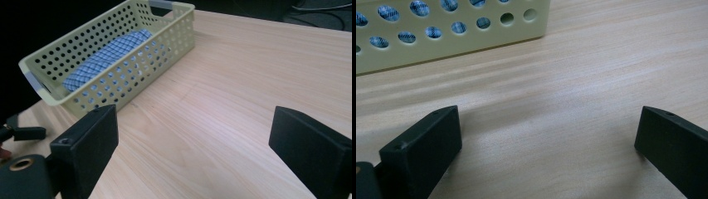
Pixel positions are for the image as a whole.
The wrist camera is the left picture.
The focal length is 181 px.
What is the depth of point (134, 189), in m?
0.223
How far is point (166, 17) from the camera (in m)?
0.412
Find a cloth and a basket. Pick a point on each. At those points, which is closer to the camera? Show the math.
Cloth: at (108, 56), depth: about 36.3 cm
Basket: at (137, 74), depth: about 31.1 cm
Depths: 31.1 < 36.3
Closer: basket
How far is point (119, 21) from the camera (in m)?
0.448
